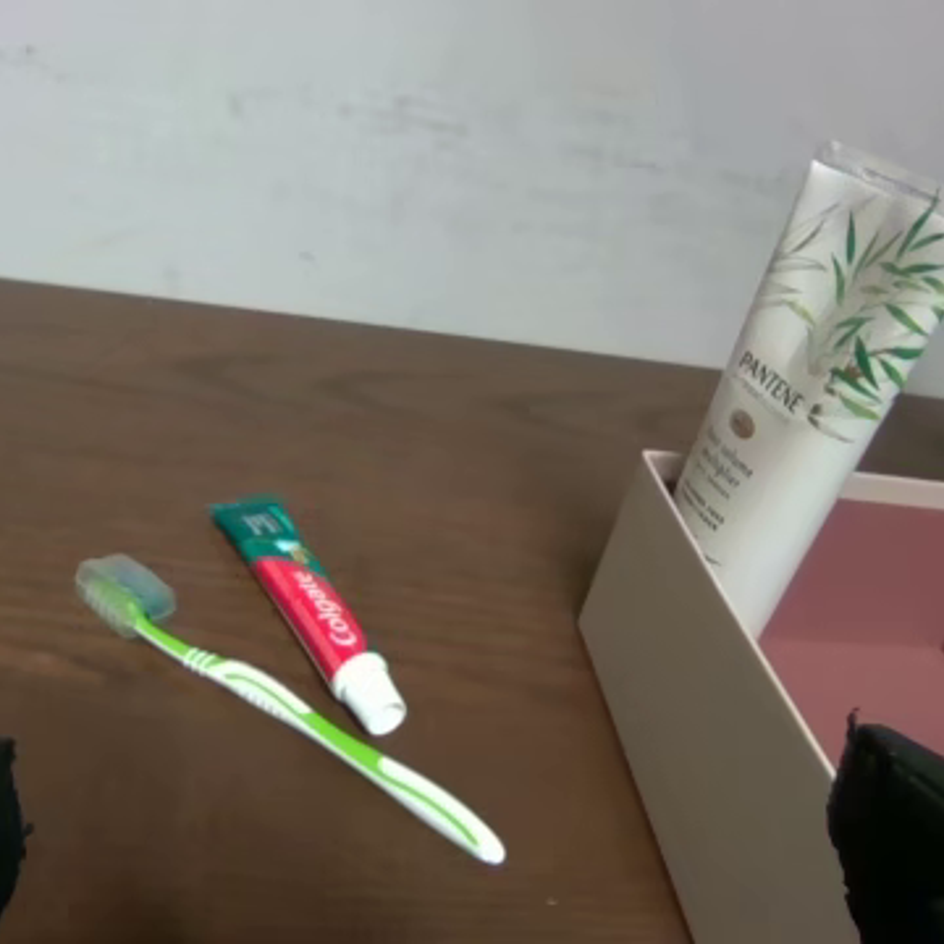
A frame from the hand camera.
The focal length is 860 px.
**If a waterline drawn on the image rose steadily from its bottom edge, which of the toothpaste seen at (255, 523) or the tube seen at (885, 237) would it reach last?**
The tube.

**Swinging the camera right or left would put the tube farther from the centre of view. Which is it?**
Left.

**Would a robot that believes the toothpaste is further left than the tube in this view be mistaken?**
No.

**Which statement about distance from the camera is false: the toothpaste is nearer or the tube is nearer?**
The toothpaste is nearer.

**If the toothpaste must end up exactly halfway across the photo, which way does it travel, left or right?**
Right.

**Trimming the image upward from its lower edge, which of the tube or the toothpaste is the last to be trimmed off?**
The tube.

